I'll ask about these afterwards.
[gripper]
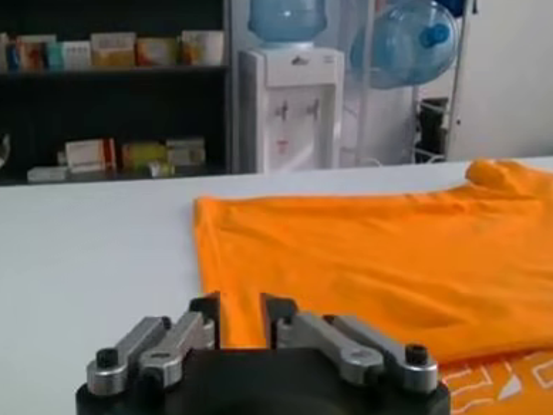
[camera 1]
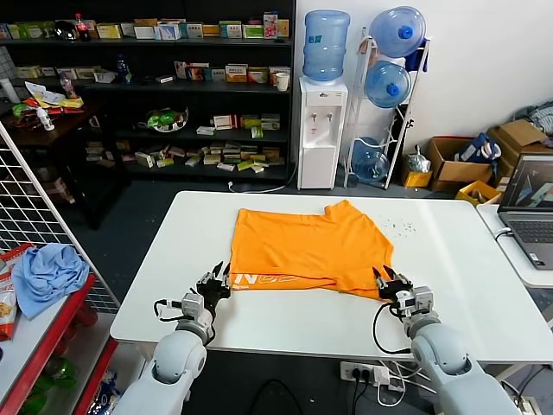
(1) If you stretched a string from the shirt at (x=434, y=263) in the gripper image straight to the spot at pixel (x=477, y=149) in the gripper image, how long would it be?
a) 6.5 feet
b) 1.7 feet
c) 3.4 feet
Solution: a
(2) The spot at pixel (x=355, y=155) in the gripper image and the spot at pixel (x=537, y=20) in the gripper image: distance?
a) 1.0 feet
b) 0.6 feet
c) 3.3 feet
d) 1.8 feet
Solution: c
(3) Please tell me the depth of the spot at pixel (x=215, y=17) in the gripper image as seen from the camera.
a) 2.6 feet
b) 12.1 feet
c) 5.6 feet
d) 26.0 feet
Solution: c
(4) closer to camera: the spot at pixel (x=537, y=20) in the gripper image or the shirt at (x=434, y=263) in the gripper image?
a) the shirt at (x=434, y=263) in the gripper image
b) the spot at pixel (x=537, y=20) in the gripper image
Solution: a
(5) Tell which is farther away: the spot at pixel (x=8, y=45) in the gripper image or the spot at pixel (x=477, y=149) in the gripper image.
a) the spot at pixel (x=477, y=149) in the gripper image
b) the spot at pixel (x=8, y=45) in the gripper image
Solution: a
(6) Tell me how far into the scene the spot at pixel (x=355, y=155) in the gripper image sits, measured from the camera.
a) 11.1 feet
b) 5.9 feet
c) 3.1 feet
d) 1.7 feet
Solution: b
